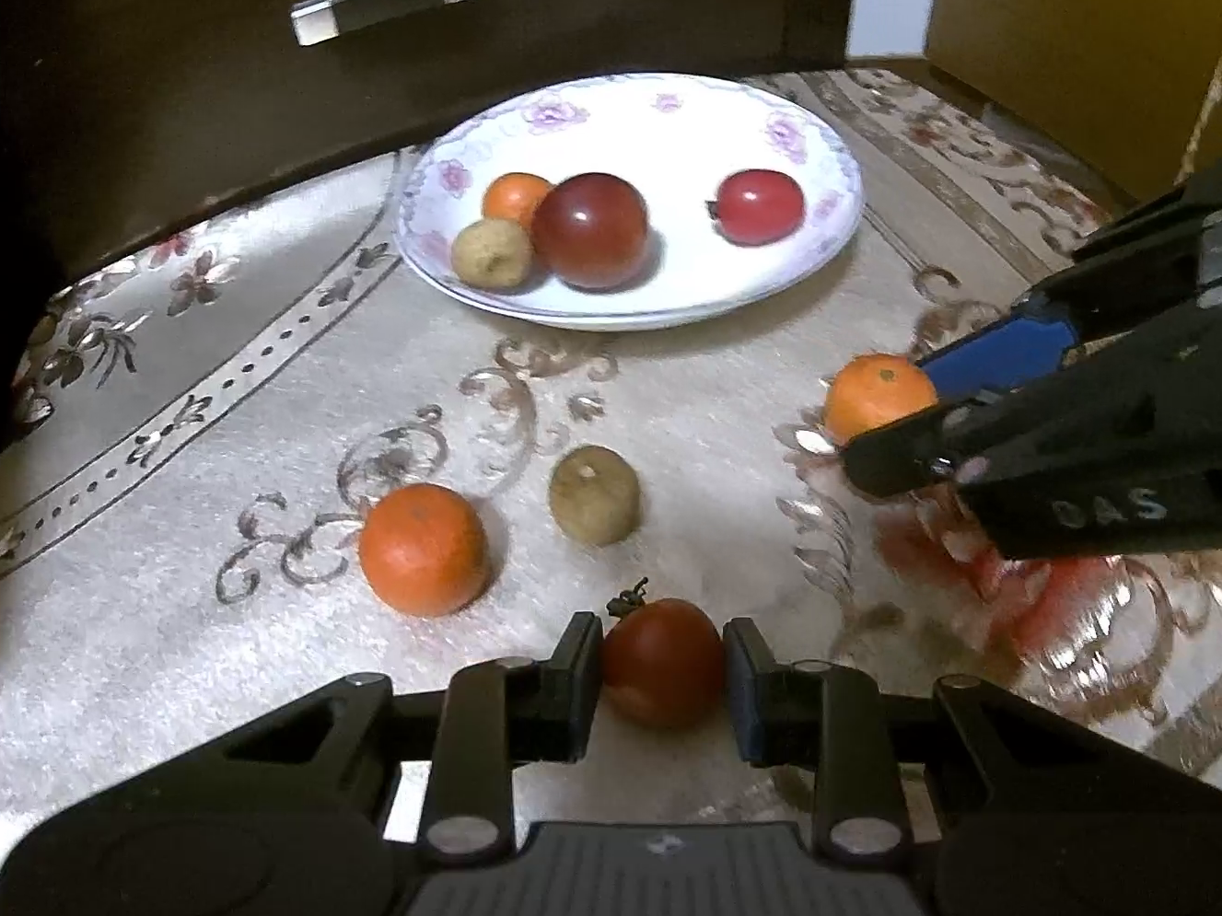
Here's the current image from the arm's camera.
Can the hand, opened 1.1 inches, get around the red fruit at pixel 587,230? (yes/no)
no

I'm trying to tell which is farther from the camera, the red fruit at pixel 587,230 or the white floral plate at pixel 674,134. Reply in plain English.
I'd go with the white floral plate.

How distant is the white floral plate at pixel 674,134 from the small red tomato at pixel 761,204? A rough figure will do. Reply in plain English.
About 3 inches.

